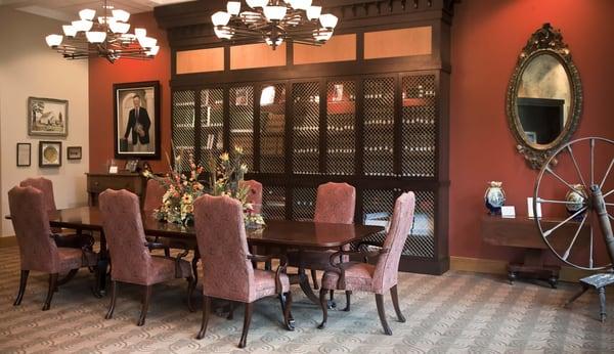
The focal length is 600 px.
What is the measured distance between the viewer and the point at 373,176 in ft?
23.1

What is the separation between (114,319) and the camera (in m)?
4.90

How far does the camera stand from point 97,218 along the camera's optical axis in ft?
18.9

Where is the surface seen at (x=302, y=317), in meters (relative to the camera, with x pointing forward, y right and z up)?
(4.95, -0.04, -1.15)

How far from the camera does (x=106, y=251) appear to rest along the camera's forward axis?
5.74 m

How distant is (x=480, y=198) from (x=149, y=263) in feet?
12.6

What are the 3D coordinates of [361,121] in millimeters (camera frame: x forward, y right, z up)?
(7062, 640, 652)

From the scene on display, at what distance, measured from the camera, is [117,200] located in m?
4.72

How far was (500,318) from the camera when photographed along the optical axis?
4.94m

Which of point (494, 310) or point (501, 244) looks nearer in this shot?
point (494, 310)

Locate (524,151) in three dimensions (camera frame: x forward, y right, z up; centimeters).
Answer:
(659, 237, 27)

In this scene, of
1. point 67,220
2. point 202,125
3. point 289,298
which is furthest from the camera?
point 202,125

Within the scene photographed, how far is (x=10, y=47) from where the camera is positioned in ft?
27.7

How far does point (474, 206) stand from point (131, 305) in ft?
12.7

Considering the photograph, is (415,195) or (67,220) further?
(415,195)

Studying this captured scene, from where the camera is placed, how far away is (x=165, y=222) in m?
5.36

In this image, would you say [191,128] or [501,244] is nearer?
[501,244]

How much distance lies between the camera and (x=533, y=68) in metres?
6.53

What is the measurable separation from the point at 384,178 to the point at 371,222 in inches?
21.8

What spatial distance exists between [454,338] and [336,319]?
969 mm

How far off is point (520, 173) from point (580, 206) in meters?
0.77

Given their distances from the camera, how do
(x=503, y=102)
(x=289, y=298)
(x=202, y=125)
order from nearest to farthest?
1. (x=289, y=298)
2. (x=503, y=102)
3. (x=202, y=125)

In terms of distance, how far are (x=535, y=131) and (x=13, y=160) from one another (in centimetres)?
691
